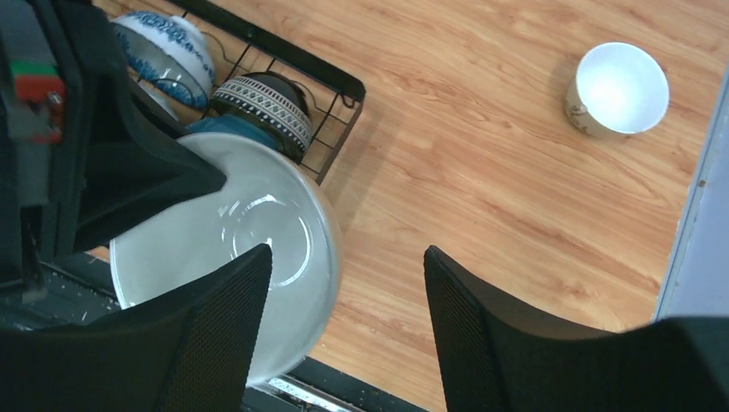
1. Is the gap between the fingertips and the rack at (264, 53) smaller than 50 cm? (Y/N)
Y
2. In order to align with the large white bowl at (269, 208), should the arm translate left or right? Tell me briefly.
left
3. Looking down the gripper's axis, how far ahead of the tips is the large white bowl at (269, 208)? Tell me briefly.
Roughly 5.3 cm.
